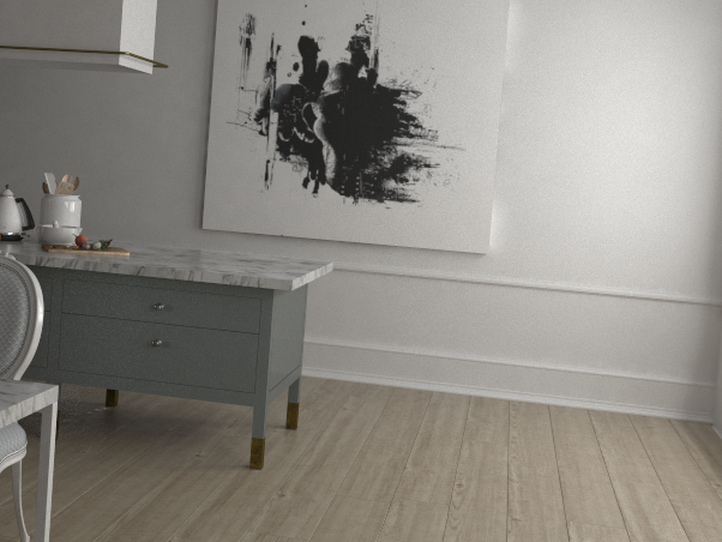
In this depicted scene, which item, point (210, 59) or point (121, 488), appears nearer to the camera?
point (121, 488)

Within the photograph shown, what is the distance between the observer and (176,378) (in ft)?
13.0

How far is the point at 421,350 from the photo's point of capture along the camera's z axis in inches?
225

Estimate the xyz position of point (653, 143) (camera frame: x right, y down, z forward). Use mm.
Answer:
(1461, -645, 5459)

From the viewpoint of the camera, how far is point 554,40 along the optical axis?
5479 millimetres

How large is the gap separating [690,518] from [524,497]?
57 centimetres

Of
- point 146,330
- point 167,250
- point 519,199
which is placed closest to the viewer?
point 146,330

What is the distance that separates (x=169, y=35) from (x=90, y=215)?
1.10 m

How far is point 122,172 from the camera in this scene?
5860 millimetres

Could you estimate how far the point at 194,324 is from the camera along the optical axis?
3937mm

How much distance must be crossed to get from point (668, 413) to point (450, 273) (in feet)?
4.21

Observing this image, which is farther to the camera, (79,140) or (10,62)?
(79,140)

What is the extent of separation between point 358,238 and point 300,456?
5.73 feet

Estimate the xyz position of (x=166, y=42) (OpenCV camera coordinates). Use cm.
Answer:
(-107, -126, 576)

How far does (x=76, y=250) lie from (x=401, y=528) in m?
1.67

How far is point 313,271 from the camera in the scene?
4.18 meters

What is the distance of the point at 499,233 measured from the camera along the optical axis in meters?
5.60

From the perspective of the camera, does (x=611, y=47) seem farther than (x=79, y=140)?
No

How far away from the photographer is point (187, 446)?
164 inches

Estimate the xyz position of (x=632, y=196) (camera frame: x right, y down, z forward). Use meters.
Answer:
(1.37, -0.38, 5.50)

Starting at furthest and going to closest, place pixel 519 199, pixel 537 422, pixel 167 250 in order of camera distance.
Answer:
pixel 519 199 > pixel 537 422 > pixel 167 250

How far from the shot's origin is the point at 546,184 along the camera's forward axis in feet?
18.2

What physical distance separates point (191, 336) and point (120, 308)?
0.30 metres
